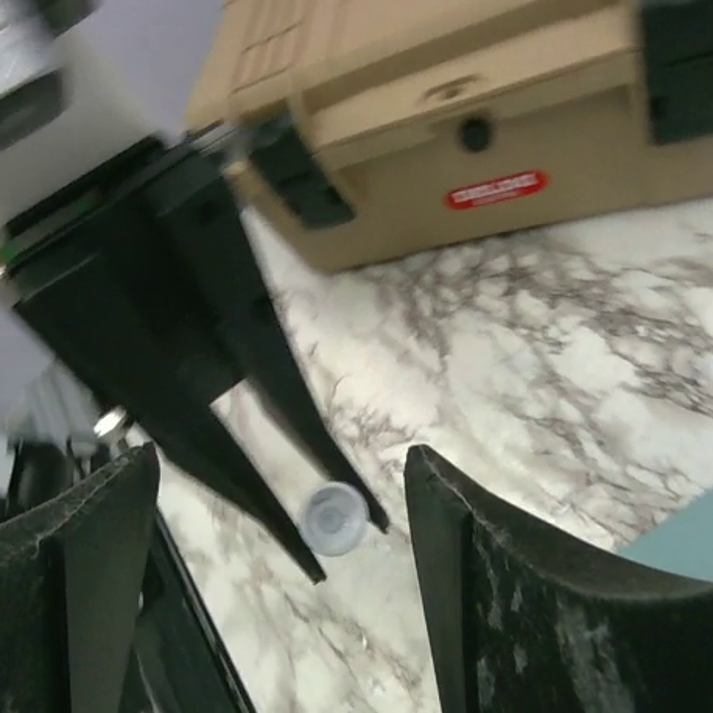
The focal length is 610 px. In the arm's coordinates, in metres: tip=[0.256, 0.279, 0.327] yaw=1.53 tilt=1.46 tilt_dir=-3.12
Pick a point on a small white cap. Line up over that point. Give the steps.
Small white cap: pixel (335, 514)
Where the gripper would land: (346, 507)
Gap right in the image ~ -0.004 m
Gap up in the image ~ -0.001 m
Image right, in the arm's axes = (cos(yaw), sin(yaw)) = (cos(1.53), sin(1.53)) = (0.041, 0.999)
Image up, in the arm's axes = (-sin(yaw), cos(yaw)) = (-0.999, 0.041)
Move = gap right * image right + gap up * image up = -0.004 * (0.041, 0.999) + (-0.001) * (-0.999, 0.041) = (0.001, -0.004) m
Target = tip + move = (0.256, 0.279) + (0.001, -0.004) = (0.257, 0.275) m
Length of the move = sqrt(0.001**2 + (-0.004)**2) = 0.004 m
Lined up before moving (within 0.02 m)? 0.004 < 0.02, so yes
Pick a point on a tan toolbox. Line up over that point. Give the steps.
Tan toolbox: pixel (400, 125)
Where the gripper would land: (346, 507)
Gap right in the image ~ 0.010 m
Gap up in the image ~ 0.294 m
Image right, in the arm's axes = (cos(yaw), sin(yaw)) = (cos(1.53), sin(1.53)) = (0.041, 0.999)
Image up, in the arm's axes = (-sin(yaw), cos(yaw)) = (-0.999, 0.041)
Move = gap right * image right + gap up * image up = 0.010 * (0.041, 0.999) + 0.294 * (-0.999, 0.041) = (-0.293, 0.022) m
Target = tip + move = (0.256, 0.279) + (-0.293, 0.022) = (-0.037, 0.301) m
Length of the move = sqrt((-0.293)**2 + 0.022**2) = 0.294 m
Lined up before moving (within 0.02 m)? 0.294 >= 0.02, so no
